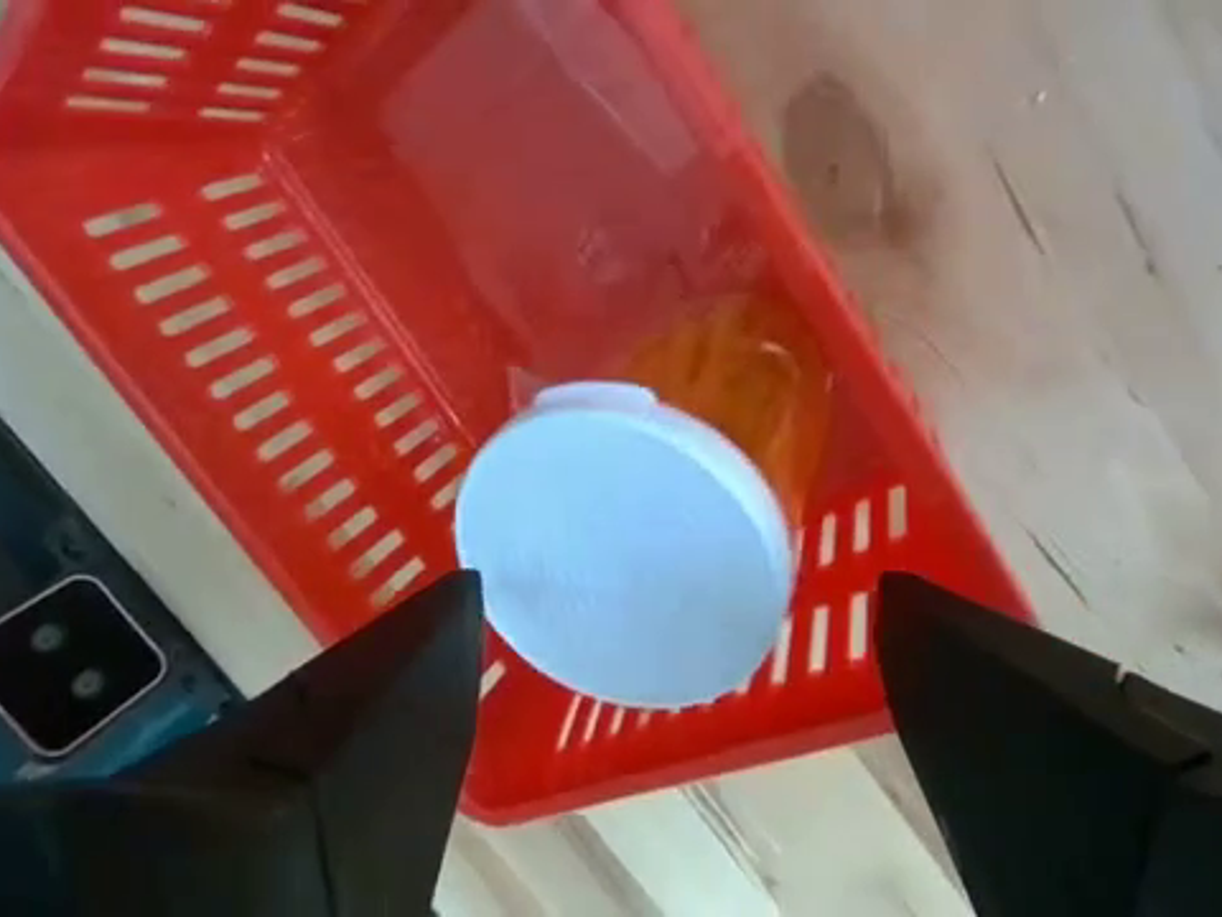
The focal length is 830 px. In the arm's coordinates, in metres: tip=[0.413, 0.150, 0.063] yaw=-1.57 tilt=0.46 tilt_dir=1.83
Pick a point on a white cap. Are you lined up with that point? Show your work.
White cap: pixel (625, 538)
Spot straight below the gripper: (692, 602)
Gap right in the picture ≈ -0.008 m
Gap up in the picture ≈ 0.010 m
Picture right, in the arm's axes = (cos(yaw), sin(yaw)) = (cos(-1.57), sin(-1.57)) = (0.001, -1.000)
Picture up, in the arm's axes = (-sin(yaw), cos(yaw)) = (1.000, 0.001)
Move = gap right × picture right + gap up × picture up = -0.008 × (0.001, -1.000) + 0.010 × (1.000, 0.001) = (0.010, 0.008) m
Goal = tip + move = (0.413, 0.150) + (0.010, 0.008) = (0.423, 0.158) m
Distance to move = √(0.010² + 0.008²) = 0.013 m
Lined up (within 0.02 m)? 0.013 < 0.02, so yes
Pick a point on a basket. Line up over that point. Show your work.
Basket: pixel (347, 207)
Spot straight below the gripper: (692, 602)
Gap right in the picture ≈ -0.101 m
Gap up in the picture ≈ 0.034 m
Picture right, in the arm's axes = (cos(yaw), sin(yaw)) = (cos(-1.57), sin(-1.57)) = (0.001, -1.000)
Picture up, in the arm's axes = (-sin(yaw), cos(yaw)) = (1.000, 0.001)
Move = gap right × picture right + gap up × picture up = -0.101 × (0.001, -1.000) + 0.034 × (1.000, 0.001) = (0.034, 0.101) m
Goal = tip + move = (0.413, 0.150) + (0.034, 0.101) = (0.447, 0.251) m
Distance to move = √(0.034² + 0.101²) = 0.107 m
Lined up to begin with (within 0.02 m)? 0.107 ≥ 0.02, so no
